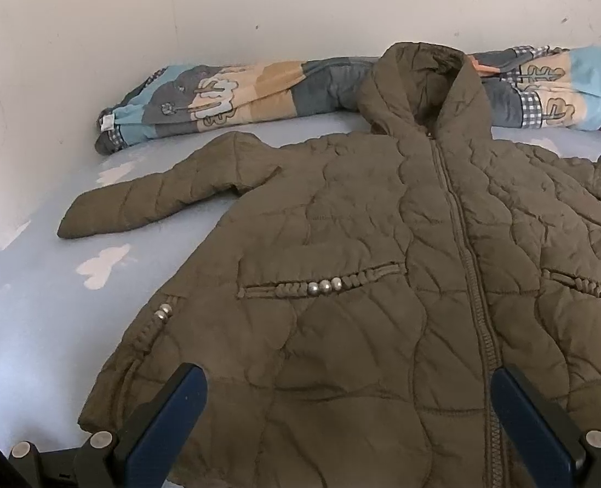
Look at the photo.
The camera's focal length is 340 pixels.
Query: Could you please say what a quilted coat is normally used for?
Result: It is normally worn to keep a person warm in cold weather.
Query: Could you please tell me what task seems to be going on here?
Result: The gripper seems to be about to handle or fold a garment laid out flat.
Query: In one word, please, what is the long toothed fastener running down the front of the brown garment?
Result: Zipper
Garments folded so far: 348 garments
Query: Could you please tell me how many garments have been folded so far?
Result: So far, 348 garments have been folded.
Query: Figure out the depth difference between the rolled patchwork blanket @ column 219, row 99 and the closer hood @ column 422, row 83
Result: 16.9 centimeters.
